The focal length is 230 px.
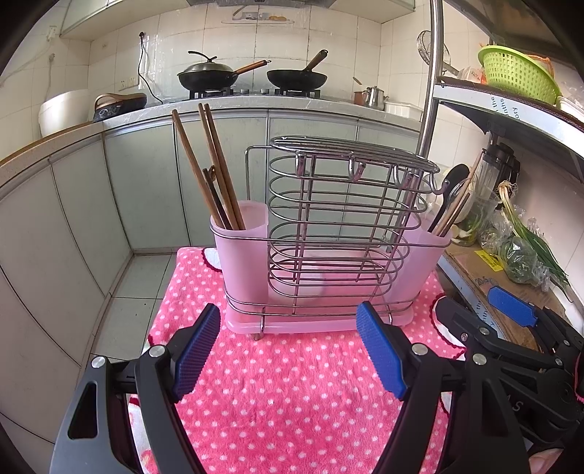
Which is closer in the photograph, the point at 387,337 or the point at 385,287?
the point at 387,337

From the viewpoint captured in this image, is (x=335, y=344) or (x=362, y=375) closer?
(x=362, y=375)

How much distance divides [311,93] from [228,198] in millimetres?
1086

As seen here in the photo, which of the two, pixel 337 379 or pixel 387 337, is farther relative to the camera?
pixel 337 379

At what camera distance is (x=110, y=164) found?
29.70 inches

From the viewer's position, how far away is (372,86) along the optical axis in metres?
1.191

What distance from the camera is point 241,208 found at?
0.237 meters

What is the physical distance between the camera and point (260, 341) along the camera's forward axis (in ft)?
0.932

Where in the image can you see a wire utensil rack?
(329,226)

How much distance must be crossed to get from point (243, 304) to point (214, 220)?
0.109 meters

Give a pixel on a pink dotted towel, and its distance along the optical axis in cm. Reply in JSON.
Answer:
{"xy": [285, 387], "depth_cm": 23.2}

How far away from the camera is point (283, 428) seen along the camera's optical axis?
0.189 m

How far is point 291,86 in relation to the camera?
3.023 ft

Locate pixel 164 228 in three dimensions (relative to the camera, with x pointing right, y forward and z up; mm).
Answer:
(-640, 1020, 96)

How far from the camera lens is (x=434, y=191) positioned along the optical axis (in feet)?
0.525

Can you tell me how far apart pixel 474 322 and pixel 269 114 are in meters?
0.931

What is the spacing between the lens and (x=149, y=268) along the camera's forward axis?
102.8 centimetres

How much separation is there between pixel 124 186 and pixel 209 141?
97.5cm

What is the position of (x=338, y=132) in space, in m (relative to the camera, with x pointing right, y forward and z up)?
(0.214, 0.877, 0.503)
